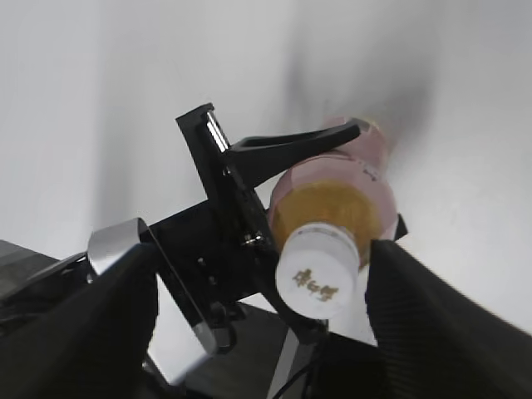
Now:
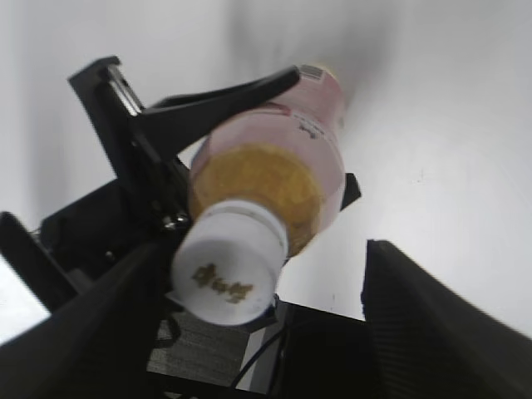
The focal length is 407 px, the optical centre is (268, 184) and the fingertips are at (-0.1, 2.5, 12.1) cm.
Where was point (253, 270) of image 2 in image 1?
[339, 276]
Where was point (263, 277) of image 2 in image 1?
[346, 282]
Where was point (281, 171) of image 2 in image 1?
[352, 203]
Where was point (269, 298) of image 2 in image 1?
[350, 299]
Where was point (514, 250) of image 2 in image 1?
out of view
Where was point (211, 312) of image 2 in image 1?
[305, 307]
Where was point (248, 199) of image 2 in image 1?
[328, 223]
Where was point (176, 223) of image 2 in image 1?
[254, 240]
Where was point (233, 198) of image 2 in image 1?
[316, 221]
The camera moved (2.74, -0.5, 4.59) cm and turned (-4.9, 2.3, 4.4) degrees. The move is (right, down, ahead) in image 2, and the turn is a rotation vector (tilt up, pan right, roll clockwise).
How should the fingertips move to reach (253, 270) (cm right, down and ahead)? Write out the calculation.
Match in image 1: (339, 276)
Lens distortion: small
Without the rotation = (339, 276) rotated by (4.9, -2.3, -4.4) degrees = (327, 235)
Parallax in x = 327 − 253 = 74 px
Pixels from centre = 327 − 268 = 59 px
Depth = (focal length × move right − pixels from centre × move ahead) / parallax = (407 × 2.74 − 59 × 4.59) / 74 = (1115.18 − 270.81) / 74 = 844.37 / 74 = 11.4 cm
Right of the camera = (x − centre x) × depth / focal length = (253 − 268) × 11.4 / 407 = -0.4 cm
Down from the camera = (y − centre y) × depth / focal length = (270 − 184) × 11.4 / 407 = 2.4 cm
From the fingertips = (right, down, depth) − fingertips = (-0.4, 2.4, 11.4) − (-0.1, 2.5, 12.1) = (-0.3, -0.1, -0.7) cm
Is that point where the fingertips would close? yes
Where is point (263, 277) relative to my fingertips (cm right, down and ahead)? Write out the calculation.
Match in image 1: (346, 282)
Lens distortion: small
Without the rotation = (346, 282) rotated by (4.9, -2.3, -4.4) degrees = (334, 240)
Parallax in x = 334 − 263 = 71 px
Pixels from centre = 334 − 268 = 66 px
Depth = (focal length × move right − pixels from centre × move ahead) / parallax = (407 × 2.74 − 66 × 4.59) / 71 = (1115.18 − 302.94) / 71 = 812.24 / 71 = 11.4 cm
Right of the camera = (x − centre x) × depth / focal length = (263 − 268) × 11.4 / 407 = -0.1 cm
Down from the camera = (y − centre y) × depth / focal length = (277 − 184) × 11.4 / 407 = 2.6 cm
From the fingertips = (right, down, depth) − fingertips = (-0.1, 2.6, 11.4) − (-0.1, 2.5, 12.1) = (0.0, 0.1, -0.7) cm
Is that point where the fingertips would close? yes
